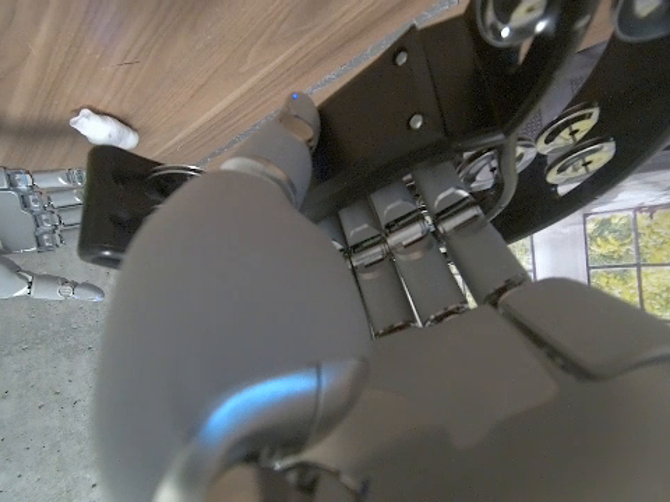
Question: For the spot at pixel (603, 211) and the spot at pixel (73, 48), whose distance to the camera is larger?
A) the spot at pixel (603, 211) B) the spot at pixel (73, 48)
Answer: A

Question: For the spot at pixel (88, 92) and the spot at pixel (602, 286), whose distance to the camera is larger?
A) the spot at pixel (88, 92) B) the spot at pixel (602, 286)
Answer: B

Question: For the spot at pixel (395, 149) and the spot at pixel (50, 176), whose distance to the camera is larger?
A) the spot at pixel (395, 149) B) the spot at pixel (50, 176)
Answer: B

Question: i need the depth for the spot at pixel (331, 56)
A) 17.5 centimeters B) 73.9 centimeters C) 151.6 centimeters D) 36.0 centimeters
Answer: D

